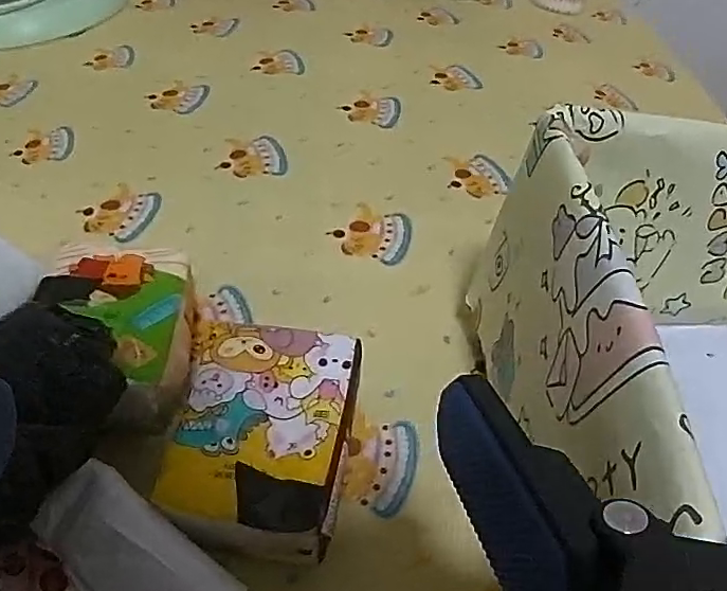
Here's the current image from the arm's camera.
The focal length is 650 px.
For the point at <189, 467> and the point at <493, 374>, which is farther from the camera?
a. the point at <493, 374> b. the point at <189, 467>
a
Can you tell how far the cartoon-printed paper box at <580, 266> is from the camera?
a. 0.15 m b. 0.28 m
a
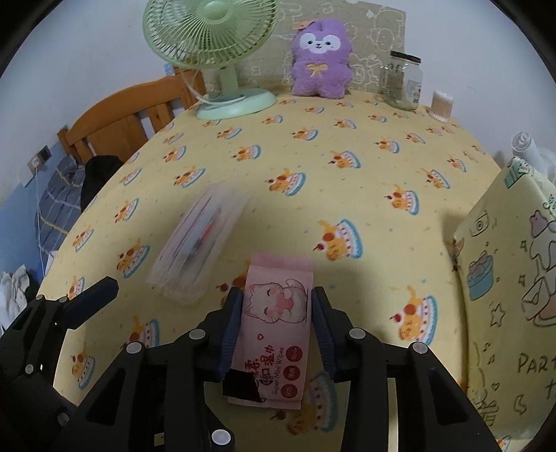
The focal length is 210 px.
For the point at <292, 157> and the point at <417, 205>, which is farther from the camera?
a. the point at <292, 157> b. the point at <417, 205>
a
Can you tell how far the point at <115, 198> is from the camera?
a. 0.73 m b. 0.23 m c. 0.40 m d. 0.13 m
b
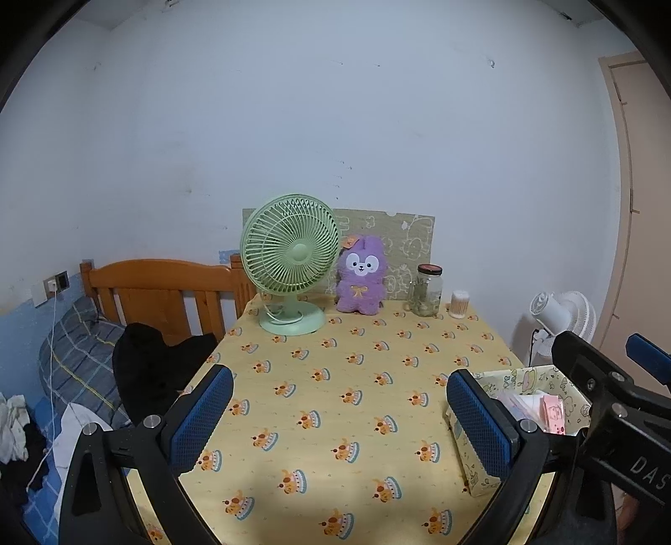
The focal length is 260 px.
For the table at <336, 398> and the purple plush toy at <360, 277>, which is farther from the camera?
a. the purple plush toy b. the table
a
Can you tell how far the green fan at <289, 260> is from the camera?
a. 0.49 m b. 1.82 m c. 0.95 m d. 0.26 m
a
